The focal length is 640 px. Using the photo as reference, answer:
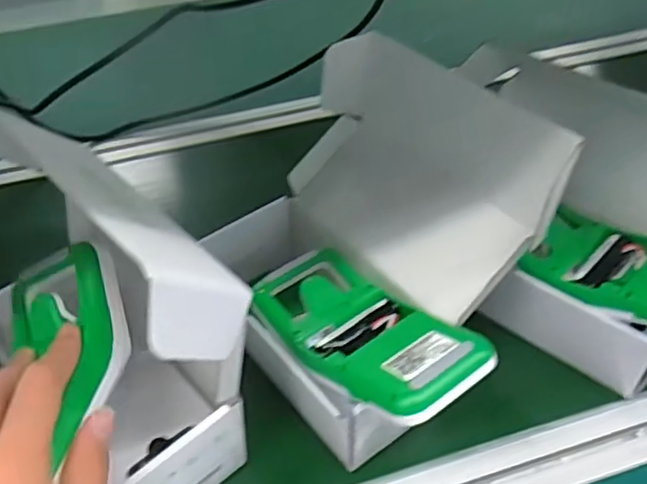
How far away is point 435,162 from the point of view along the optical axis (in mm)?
438

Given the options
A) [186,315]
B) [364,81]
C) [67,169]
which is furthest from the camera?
[364,81]

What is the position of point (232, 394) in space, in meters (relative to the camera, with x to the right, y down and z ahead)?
(-0.054, 0.091, 0.379)

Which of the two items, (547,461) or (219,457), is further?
(547,461)

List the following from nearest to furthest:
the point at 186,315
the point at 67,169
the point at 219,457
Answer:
the point at 186,315
the point at 67,169
the point at 219,457

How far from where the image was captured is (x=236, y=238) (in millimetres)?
491

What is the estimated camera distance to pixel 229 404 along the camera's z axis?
0.379 metres

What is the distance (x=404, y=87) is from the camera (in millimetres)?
453

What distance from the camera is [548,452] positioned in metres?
0.433

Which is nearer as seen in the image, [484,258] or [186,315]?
[186,315]

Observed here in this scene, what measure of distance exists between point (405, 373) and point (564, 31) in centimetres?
113.4

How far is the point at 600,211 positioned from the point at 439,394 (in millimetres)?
221

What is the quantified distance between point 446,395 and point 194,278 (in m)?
0.149

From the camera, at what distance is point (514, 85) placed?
1.575 feet

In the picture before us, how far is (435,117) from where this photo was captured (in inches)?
17.14

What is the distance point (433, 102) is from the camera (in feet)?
1.430

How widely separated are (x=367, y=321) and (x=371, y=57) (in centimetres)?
20.0

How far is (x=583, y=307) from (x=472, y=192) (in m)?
0.108

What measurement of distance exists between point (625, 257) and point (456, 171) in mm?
144

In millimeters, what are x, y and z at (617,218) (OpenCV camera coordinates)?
(212, -17, 461)

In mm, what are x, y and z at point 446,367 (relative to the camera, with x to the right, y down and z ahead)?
(66, 68, 345)

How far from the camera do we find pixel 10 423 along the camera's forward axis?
27.3 cm
